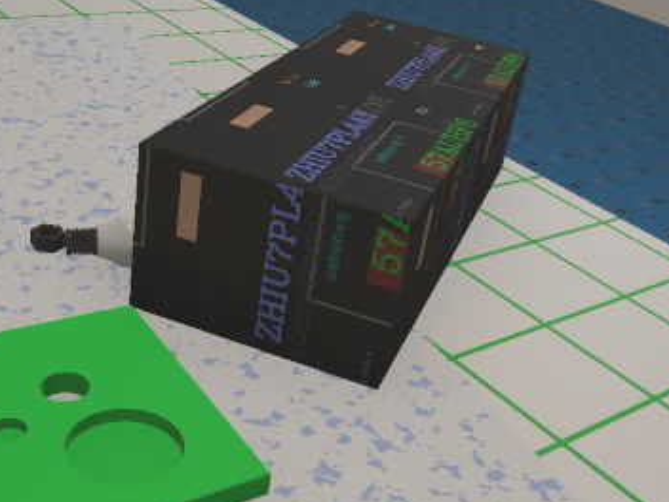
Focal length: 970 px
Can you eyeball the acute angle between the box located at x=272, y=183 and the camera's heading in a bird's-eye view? 15°
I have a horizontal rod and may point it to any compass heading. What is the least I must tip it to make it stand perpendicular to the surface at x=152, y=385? 90°
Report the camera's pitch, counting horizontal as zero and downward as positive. 28°
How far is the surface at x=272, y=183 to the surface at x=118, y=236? 3.5 inches
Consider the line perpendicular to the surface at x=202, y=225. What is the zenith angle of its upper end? 90°
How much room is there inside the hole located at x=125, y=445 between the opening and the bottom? 0.2 inches
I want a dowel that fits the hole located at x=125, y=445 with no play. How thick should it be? 1.4 inches
